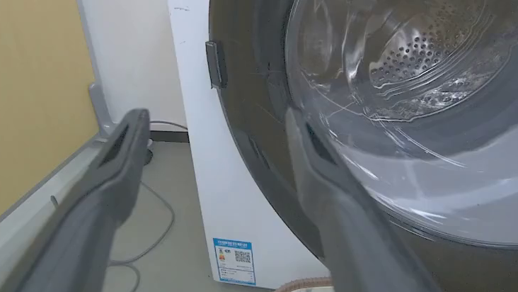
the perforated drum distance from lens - 42.1 cm.
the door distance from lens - 41.5 cm.
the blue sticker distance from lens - 61.7 cm.
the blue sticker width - 7.0 cm.
